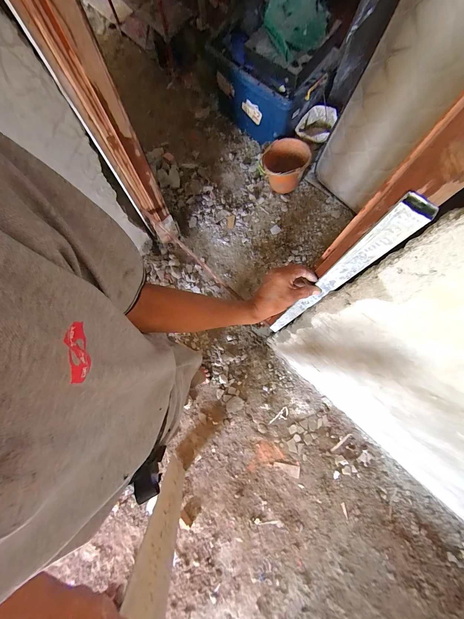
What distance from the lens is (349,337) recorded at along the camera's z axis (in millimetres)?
503

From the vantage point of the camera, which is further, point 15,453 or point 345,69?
point 345,69

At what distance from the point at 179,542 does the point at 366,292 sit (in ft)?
5.097

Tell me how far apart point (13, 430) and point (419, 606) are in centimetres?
184.4

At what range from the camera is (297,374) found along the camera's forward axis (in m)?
1.411

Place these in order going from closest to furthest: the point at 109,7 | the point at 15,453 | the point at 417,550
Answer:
the point at 15,453, the point at 417,550, the point at 109,7

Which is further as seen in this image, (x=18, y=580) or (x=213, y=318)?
(x=213, y=318)

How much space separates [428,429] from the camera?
57.0cm

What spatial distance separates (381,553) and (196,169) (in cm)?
234.9

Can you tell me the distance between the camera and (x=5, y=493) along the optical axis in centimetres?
16.4

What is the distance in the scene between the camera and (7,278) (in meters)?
0.156

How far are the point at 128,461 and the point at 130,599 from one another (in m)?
0.444

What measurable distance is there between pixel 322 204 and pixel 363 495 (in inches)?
65.95

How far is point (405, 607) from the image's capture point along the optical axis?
3.635ft

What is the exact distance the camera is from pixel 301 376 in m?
1.404

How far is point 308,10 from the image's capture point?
3.588 feet

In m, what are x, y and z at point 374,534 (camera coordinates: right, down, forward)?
(0.700, 1.106, 1.204)

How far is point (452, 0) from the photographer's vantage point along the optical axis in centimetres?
84.3

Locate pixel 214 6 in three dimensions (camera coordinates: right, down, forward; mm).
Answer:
(-111, -1919, 1550)

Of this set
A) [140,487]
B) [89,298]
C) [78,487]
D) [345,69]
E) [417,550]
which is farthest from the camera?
[345,69]

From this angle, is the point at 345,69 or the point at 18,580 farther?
the point at 345,69

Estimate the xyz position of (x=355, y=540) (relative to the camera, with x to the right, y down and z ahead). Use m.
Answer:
(0.614, 1.147, 1.214)

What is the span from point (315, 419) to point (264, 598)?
0.850 meters
